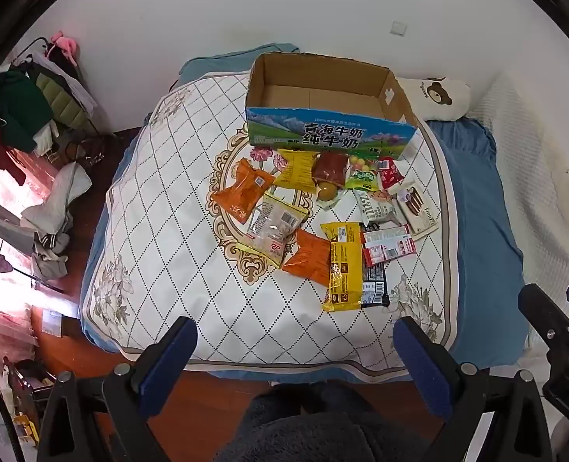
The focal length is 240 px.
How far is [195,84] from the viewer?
1.961ft

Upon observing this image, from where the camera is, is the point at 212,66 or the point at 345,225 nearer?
the point at 345,225

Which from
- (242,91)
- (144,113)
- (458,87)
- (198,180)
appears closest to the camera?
(198,180)

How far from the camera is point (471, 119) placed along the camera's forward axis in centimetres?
102.8

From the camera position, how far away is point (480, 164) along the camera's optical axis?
0.906 meters

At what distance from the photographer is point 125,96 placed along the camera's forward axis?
53.18 inches

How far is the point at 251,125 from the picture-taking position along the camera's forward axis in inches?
16.43

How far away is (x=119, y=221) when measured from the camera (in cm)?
43.0

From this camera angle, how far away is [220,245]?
427mm

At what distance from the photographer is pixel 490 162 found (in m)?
0.909

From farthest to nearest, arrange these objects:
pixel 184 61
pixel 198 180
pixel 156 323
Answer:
pixel 184 61
pixel 198 180
pixel 156 323

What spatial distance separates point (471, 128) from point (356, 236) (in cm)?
129.8

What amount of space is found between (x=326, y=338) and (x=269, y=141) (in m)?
0.394

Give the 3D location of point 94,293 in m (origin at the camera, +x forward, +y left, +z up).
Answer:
(0.408, 0.439, -0.133)

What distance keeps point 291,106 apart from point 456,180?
449mm

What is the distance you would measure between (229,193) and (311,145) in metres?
0.190

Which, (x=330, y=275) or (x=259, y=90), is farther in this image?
(x=259, y=90)

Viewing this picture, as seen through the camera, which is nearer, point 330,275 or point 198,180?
point 330,275

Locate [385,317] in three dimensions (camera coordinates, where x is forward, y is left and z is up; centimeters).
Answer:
(38.0, -17.9, -15.2)

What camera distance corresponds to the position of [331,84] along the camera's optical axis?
54.8cm

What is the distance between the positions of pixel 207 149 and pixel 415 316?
1.800ft

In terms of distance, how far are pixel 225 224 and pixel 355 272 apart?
249 mm

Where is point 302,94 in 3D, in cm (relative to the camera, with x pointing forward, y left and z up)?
(55.1, -4.2, 35.6)
